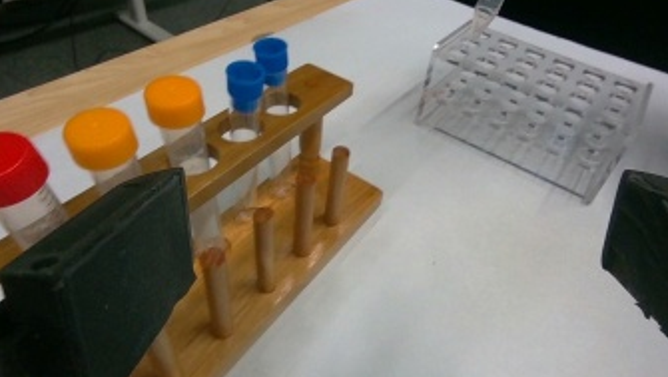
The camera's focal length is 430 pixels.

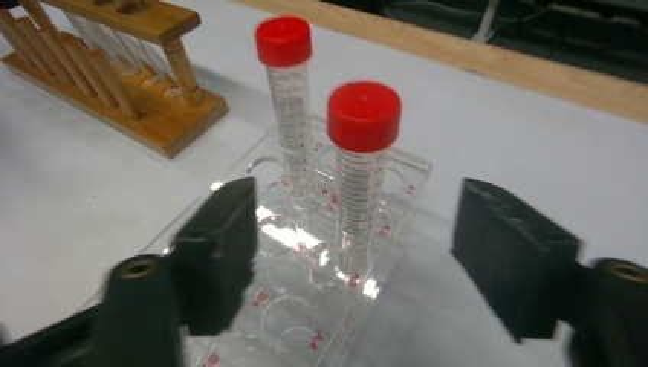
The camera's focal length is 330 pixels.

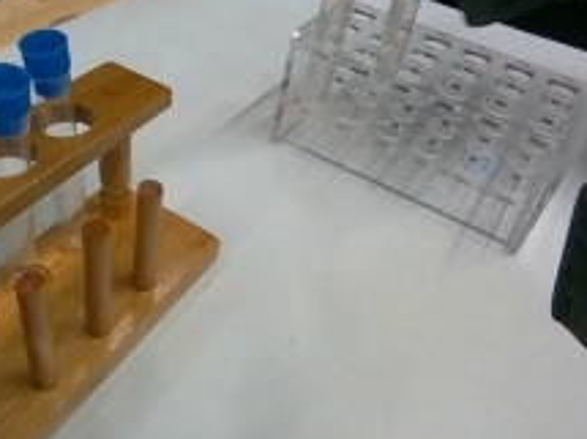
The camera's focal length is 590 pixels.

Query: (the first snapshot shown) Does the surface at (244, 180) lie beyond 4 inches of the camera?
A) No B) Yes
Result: B
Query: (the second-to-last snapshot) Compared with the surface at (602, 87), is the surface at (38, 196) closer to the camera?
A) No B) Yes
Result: B
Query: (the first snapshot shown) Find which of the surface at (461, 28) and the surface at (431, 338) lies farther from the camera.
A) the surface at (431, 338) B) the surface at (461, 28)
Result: B
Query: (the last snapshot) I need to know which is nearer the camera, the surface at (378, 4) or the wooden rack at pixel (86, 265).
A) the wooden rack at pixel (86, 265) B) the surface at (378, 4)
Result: A
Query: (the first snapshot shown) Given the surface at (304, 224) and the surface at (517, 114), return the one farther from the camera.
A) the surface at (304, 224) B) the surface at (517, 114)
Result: B
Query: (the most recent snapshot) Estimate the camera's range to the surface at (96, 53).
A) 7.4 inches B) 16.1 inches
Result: B
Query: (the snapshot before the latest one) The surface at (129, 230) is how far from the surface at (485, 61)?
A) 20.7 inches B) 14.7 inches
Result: B
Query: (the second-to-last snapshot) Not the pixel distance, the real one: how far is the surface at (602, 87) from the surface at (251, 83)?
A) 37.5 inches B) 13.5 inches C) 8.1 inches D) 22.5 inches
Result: B
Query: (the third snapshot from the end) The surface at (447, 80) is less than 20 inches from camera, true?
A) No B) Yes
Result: B
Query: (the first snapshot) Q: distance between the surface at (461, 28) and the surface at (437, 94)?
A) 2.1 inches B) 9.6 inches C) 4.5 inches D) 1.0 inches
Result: A
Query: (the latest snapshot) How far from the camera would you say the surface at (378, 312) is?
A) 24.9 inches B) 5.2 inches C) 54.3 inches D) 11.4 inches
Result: D
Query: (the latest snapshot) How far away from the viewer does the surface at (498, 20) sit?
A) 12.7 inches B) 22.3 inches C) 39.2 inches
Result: A
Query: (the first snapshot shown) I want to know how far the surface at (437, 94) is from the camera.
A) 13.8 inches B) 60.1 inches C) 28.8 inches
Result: A
